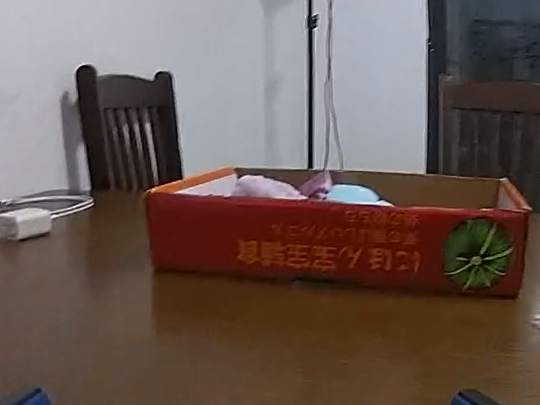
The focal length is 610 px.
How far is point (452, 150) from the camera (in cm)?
146.7
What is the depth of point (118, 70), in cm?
130.4
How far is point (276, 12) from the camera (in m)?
2.144
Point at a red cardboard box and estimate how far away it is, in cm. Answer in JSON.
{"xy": [447, 234], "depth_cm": 46.1}
